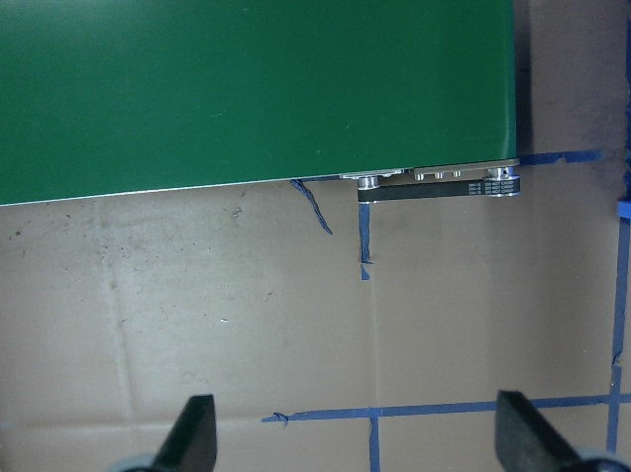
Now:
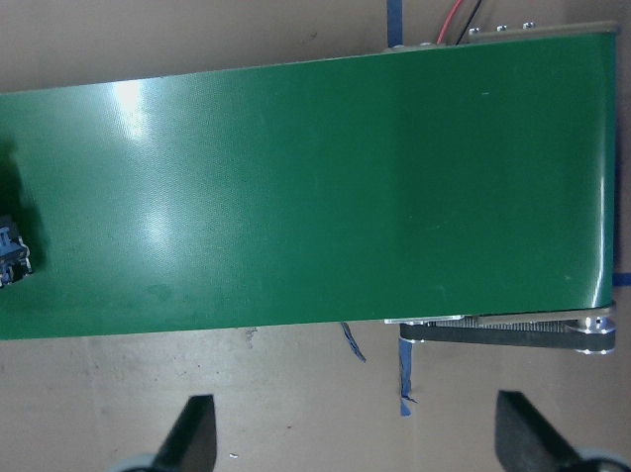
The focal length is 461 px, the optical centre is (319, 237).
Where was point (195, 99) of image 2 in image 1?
out of view
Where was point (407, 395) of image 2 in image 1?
[366, 261]
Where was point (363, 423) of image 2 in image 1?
[331, 287]
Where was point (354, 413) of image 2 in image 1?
[323, 279]
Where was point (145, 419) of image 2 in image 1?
[148, 291]
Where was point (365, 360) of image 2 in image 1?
[331, 233]
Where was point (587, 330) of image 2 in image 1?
[498, 178]
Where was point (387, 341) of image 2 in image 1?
[349, 217]
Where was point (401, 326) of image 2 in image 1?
[358, 192]
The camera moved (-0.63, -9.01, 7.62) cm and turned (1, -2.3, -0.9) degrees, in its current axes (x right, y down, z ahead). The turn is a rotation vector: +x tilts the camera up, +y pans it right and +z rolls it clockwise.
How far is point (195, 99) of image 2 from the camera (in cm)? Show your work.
In image 1: out of view, so can't triangulate
Estimated depth ≈ 26.2 cm
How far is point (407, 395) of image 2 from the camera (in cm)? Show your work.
In image 1: (366, 261)
Lens distortion: small
Corrected for the turn = (366, 261) rotated by (-1, 2.3, 0.9) degrees = (384, 270)
Disparity in y = 270 - 395 = -125 px
Pixels from centre = 270 - 237 = 33 px
Depth = (focal length × move down - pixels from centre × move ahead) / disparity = (461 × (-9.01) - 33 × 7.62) / (-125) = (-4153.61 - 251.46) / (-125) = -4405.07 / (-125) = 35.2 cm
